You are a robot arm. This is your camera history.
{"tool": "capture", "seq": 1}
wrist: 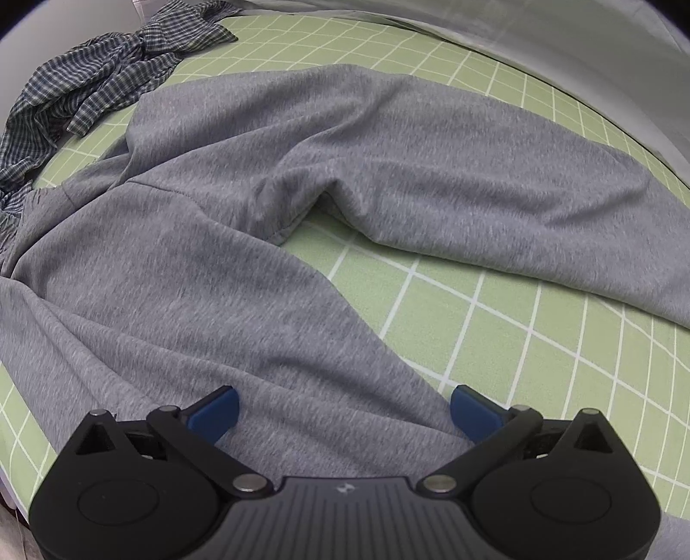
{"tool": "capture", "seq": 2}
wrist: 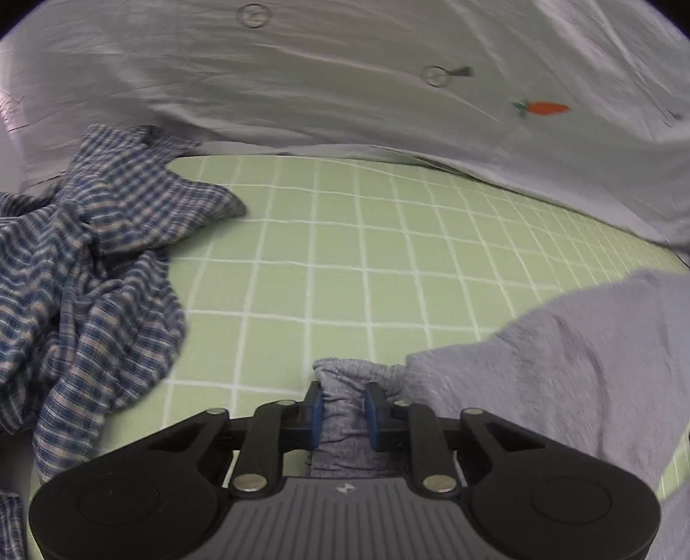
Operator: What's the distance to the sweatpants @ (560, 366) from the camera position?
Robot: 7.1 inches
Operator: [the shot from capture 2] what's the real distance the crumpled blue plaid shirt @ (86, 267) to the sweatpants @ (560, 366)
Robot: 12.1 inches
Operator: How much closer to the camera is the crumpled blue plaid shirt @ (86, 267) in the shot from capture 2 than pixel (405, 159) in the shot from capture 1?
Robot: 2.2 inches
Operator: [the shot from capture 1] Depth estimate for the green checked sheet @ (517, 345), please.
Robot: 6.6 inches
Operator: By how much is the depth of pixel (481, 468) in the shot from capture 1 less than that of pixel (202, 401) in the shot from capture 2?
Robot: 3.5 inches
